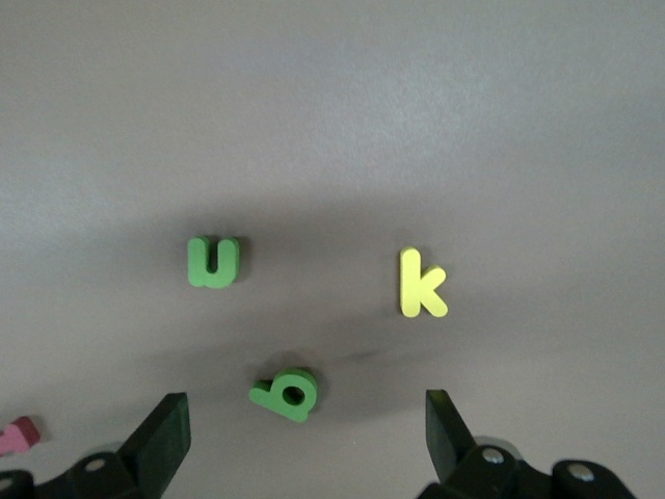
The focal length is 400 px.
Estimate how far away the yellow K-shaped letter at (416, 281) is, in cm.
18.6
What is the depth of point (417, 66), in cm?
18.1
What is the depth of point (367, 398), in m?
0.21
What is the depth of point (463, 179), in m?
0.19
